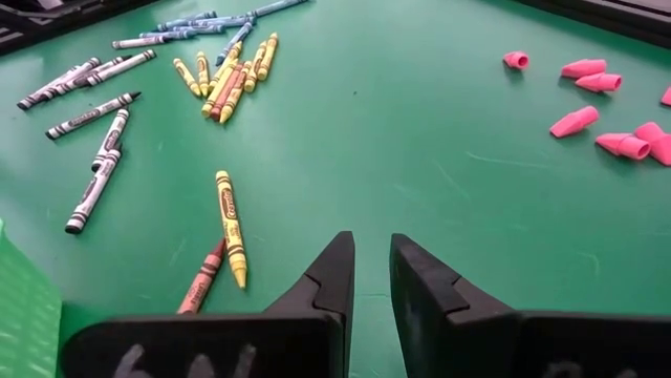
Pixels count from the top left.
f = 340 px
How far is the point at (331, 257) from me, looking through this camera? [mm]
85 mm
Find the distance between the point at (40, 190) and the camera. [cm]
28.1 cm
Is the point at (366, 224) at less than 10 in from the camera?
Yes
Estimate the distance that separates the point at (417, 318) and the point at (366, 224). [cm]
13.0 cm
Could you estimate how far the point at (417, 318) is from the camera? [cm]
7.7 cm
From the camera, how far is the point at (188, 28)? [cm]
44.8 cm
